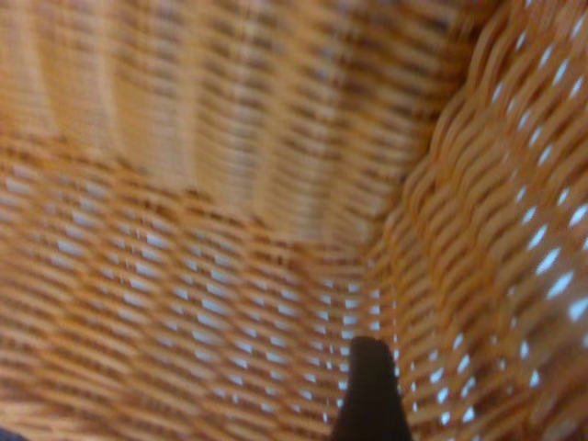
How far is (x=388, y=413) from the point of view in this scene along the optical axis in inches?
3.38

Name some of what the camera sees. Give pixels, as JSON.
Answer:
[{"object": "brown weave", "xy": [230, 184]}]
